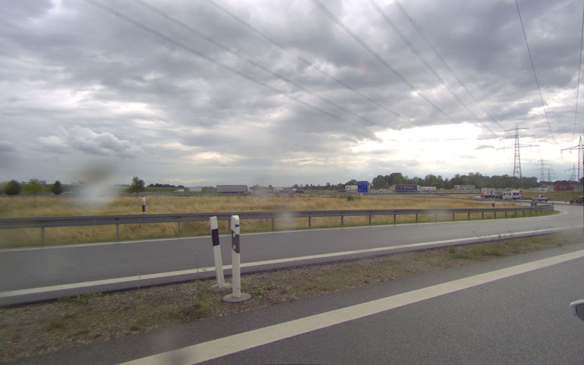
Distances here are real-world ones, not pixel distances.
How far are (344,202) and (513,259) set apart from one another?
34.7 metres

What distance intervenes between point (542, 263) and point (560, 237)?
15.6 ft

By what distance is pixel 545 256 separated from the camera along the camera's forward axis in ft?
21.3

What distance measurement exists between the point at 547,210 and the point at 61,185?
333 ft

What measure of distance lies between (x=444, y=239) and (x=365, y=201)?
34040 mm

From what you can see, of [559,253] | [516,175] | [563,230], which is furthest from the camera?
[516,175]

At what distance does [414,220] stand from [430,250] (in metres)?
9.56

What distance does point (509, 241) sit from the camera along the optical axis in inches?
344

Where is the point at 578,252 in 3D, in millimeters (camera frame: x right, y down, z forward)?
(6726, 1544, 7101)

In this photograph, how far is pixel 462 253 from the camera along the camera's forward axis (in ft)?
22.9

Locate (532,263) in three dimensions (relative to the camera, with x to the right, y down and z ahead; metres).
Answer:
(4.75, 1.50, 5.97)

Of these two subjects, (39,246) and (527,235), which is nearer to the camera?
(39,246)

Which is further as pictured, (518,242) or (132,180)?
(132,180)

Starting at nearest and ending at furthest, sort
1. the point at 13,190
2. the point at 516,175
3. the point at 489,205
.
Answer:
the point at 489,205 → the point at 516,175 → the point at 13,190

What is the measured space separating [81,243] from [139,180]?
258 feet

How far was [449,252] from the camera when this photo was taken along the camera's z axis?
7.19 m

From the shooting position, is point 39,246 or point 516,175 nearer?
point 39,246

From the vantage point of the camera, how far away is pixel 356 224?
47.4ft

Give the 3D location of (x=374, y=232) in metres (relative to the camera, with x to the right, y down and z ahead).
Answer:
(2.98, 1.71, 11.10)

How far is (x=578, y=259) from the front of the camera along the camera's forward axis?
6.22 meters

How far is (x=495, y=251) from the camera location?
23.9ft

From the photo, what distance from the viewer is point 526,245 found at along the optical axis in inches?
321

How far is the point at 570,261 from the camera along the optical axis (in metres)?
6.22
